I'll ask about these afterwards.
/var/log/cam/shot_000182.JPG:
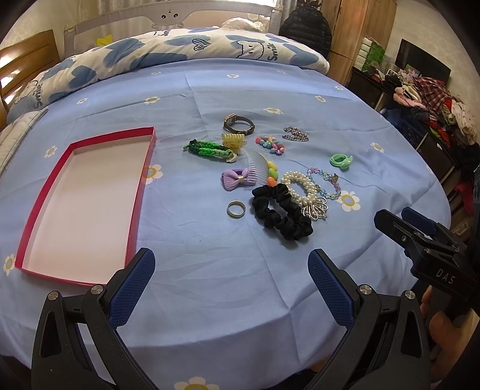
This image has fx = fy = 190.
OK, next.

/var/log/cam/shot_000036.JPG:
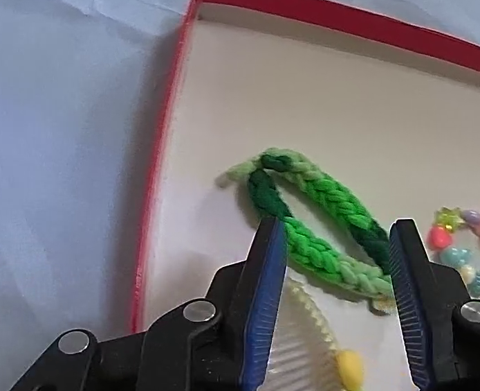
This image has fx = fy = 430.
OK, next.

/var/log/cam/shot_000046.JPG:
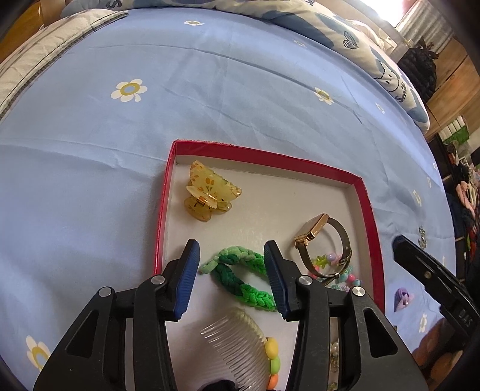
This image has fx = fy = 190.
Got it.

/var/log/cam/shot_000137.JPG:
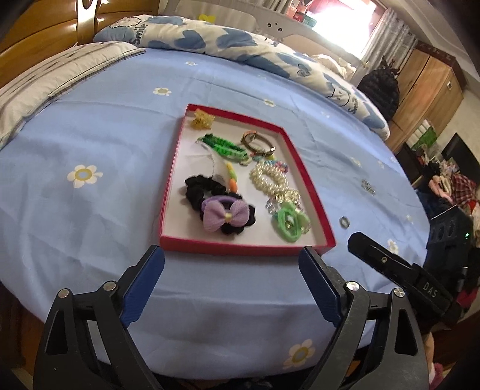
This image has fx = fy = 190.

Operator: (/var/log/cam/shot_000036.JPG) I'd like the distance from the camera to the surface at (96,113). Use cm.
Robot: 17.5
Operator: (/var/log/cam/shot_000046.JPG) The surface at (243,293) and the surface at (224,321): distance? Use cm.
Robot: 2.6
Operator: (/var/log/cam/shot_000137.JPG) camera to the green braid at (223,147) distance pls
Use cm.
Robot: 30.0
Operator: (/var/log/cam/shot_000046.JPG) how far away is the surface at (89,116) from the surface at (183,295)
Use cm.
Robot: 20.7
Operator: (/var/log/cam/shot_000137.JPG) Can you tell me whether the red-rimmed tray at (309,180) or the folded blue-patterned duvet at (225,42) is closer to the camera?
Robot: red-rimmed tray
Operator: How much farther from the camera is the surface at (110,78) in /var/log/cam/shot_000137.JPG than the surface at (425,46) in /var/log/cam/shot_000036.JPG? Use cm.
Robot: 16.1
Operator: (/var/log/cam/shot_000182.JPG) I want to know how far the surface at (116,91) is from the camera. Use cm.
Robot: 48.8
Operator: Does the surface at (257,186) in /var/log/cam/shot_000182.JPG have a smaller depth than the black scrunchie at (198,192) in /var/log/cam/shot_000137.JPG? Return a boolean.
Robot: False
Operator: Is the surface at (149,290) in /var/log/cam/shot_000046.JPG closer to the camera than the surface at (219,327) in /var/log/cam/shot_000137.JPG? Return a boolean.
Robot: True
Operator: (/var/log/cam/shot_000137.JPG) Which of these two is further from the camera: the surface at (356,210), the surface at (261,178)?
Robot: surface at (356,210)
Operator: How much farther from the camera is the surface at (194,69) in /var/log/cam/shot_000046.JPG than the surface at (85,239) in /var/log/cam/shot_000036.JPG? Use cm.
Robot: 5.1
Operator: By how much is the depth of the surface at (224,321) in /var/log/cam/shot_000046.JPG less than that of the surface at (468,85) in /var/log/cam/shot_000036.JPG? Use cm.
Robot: 10.3
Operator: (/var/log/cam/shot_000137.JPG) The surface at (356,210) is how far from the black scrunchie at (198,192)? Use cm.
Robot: 33.6
